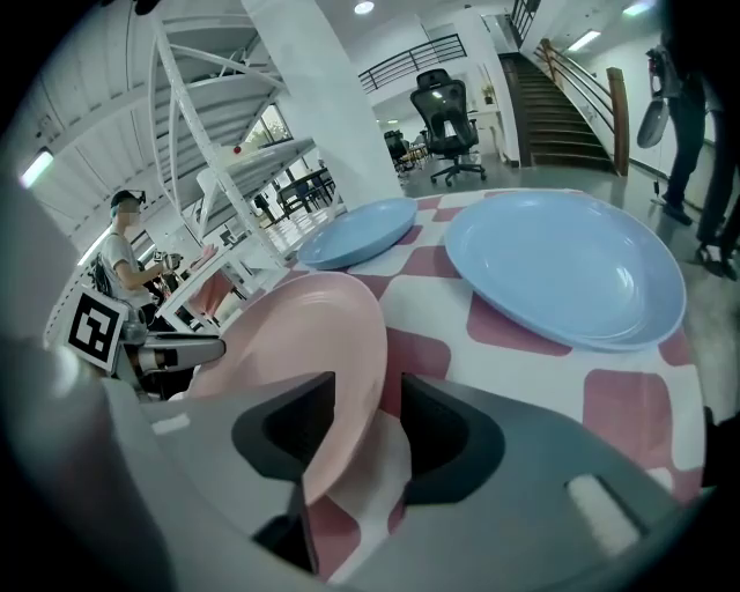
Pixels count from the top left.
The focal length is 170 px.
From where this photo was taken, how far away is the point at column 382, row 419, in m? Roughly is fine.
0.10 m.

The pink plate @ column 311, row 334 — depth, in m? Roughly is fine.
0.19 m.

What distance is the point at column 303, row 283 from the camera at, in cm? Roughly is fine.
23 cm.

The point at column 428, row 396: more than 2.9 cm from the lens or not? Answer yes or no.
Yes.

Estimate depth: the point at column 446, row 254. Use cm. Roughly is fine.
21 cm.

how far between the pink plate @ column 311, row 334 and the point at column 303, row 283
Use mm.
75 mm.

